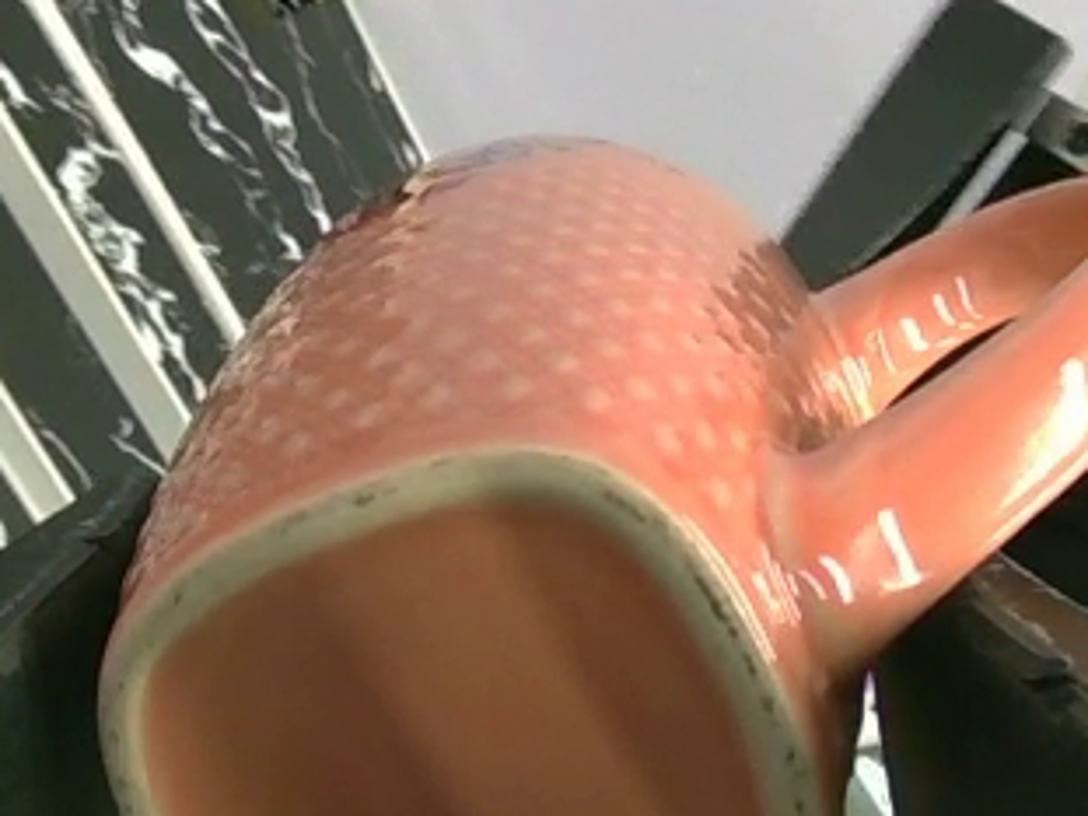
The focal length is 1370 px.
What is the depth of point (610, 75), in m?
0.80
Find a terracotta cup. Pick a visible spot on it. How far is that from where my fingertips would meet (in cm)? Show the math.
Where the fingertips would meet: at (529, 505), depth: about 14.9 cm
Terracotta cup: at (554, 509), depth: about 9.4 cm
Ahead = object depth - fingertip depth = 9.4 - 14.9 = -5.5 cm
Right of the fingertips: about 0.2 cm
Down from the fingertips: about -0.7 cm
Total distance = sqrt(ahead^2 + right^2 + down^2) = sqrt((-5.5)^2 + 0.2^2 + (-0.7)^2) = 5.5 cm
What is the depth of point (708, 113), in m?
0.79
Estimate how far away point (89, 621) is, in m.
0.11
